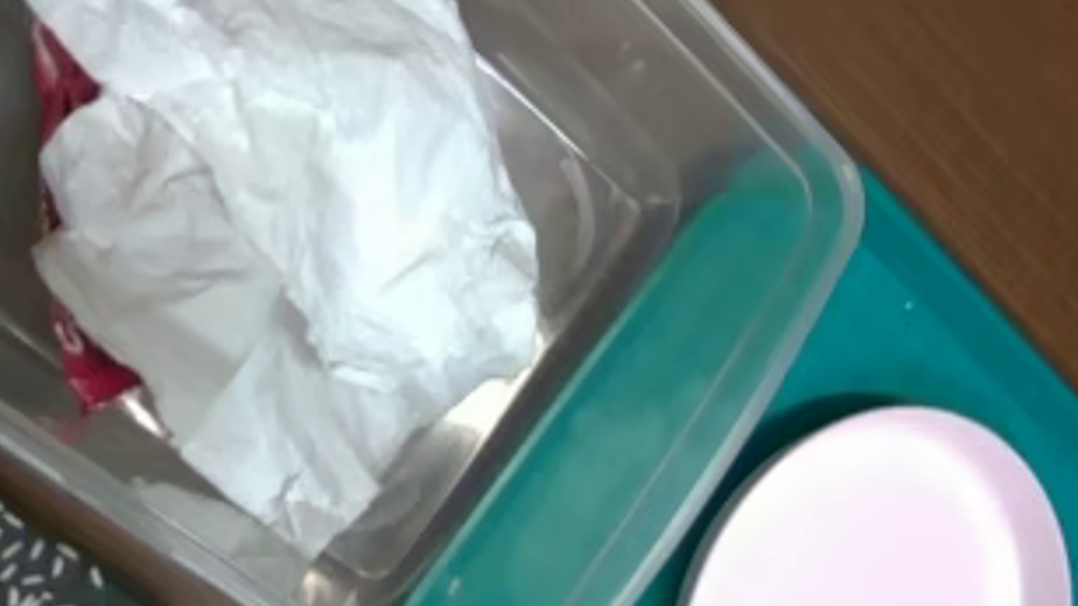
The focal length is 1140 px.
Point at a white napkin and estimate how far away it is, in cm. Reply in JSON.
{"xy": [288, 253], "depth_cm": 30.5}
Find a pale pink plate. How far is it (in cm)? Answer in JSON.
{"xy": [880, 583], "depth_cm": 44.5}
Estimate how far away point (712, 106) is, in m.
0.324
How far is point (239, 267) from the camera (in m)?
0.297
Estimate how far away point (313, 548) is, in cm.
34.4
